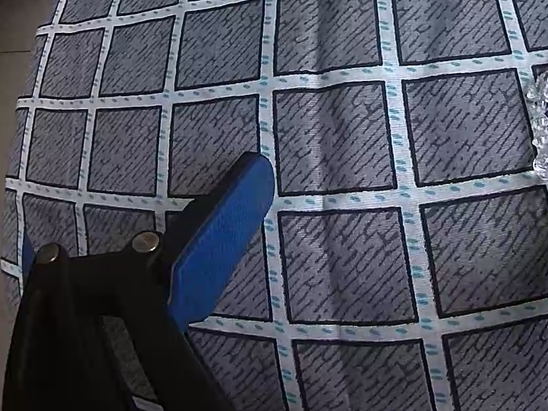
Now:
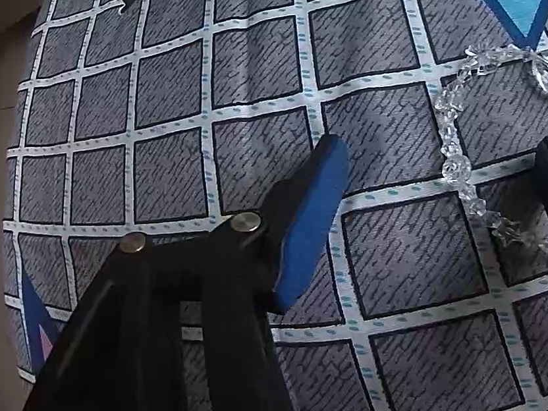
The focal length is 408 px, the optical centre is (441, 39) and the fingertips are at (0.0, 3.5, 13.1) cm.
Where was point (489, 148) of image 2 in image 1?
out of view
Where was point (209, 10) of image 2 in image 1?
out of view
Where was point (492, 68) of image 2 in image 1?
out of view
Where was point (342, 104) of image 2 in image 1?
[426, 85]
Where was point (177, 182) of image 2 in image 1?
[225, 154]
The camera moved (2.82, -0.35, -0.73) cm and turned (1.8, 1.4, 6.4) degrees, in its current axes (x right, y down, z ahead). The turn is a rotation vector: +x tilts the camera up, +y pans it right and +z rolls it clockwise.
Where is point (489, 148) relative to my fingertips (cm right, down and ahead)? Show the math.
Match in image 1: out of view, so can't triangulate
Depth ≈ 12.7 cm
Right of the camera ≈ 1.6 cm
Down from the camera ≈ 3.5 cm
From the fingertips = (right, down, depth) − fingertips = (1.6, 3.5, 12.7) − (0.0, 3.5, 13.1) = (1.6, 0.0, -0.4) cm
Between the fingers? yes
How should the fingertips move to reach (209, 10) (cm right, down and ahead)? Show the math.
Match in image 1: out of view, so can't triangulate
Depth ≈ 15.6 cm
Right of the camera ≈ -10.1 cm
Down from the camera ≈ -1.3 cm
From the fingertips = (right, down, depth) − fingertips = (-10.1, -1.3, 15.6) − (0.0, 3.5, 13.1) = (-10.1, -4.8, 2.5) cm
Between the fingers? no
